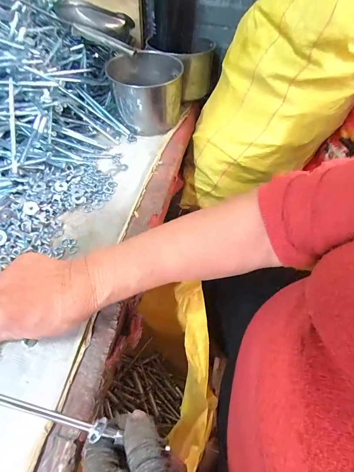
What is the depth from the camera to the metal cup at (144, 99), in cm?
52.0
